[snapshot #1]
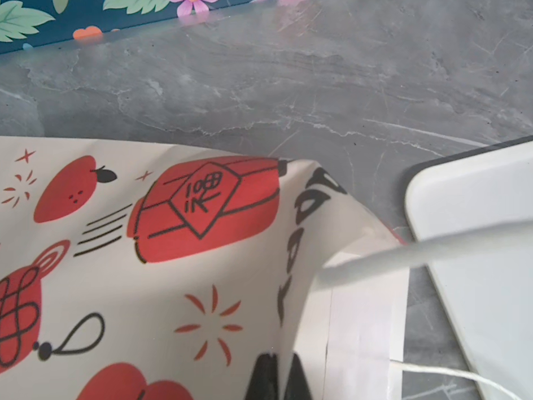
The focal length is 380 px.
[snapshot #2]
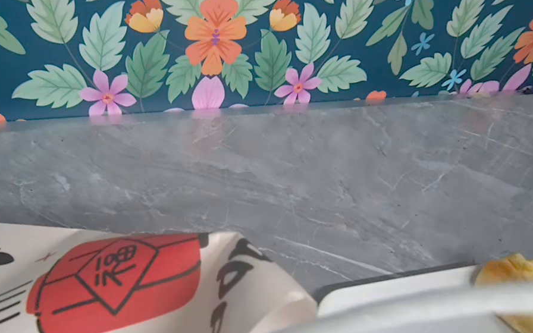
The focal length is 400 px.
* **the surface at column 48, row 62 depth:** 16.1 inches
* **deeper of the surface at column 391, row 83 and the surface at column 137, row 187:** the surface at column 391, row 83
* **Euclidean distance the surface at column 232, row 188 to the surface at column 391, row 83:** 12.6 inches
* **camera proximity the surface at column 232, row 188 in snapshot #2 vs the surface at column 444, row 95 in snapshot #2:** the surface at column 232, row 188 in snapshot #2
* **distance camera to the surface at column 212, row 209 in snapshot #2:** 15.1 inches
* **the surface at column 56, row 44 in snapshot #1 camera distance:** 16.9 inches
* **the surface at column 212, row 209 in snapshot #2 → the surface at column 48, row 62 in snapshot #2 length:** 8.9 inches
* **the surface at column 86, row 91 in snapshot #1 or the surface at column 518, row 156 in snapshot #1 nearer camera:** the surface at column 518, row 156 in snapshot #1
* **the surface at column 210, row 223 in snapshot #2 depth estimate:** 14.6 inches
